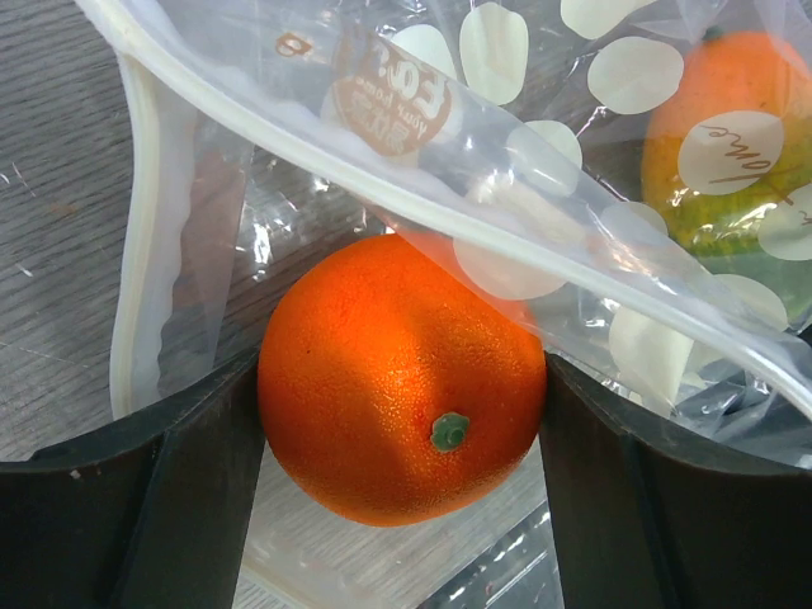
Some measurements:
Verify: width of the orange fake fruit located at column 401, row 390 > 110 mm? (yes/no)
No
Depth of the orange fake fruit located at column 401, row 390 from the viewer (mm)?
108 mm
